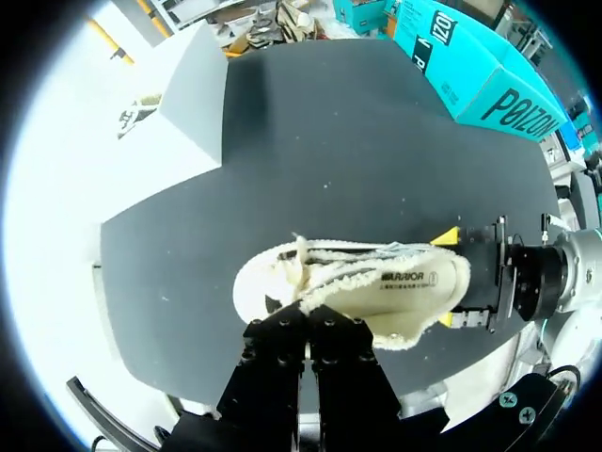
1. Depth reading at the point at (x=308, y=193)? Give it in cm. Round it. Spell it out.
twenty-four centimetres
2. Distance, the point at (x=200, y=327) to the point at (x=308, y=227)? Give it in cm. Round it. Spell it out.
twenty-one centimetres
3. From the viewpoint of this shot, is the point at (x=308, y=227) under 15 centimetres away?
nope
